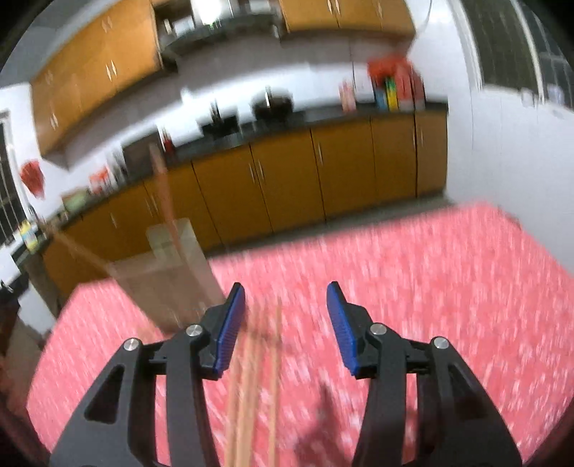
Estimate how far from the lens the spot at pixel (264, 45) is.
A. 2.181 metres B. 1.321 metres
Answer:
B
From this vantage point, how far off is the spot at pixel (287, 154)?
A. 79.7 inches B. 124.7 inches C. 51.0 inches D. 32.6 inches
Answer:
C
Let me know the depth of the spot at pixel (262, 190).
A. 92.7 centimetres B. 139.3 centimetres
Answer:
B
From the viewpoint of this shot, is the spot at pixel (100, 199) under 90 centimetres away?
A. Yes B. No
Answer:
B
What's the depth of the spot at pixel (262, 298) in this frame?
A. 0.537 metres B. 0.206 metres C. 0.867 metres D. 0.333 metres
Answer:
D
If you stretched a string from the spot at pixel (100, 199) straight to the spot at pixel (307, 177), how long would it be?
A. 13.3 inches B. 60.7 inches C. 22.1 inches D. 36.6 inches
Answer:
B
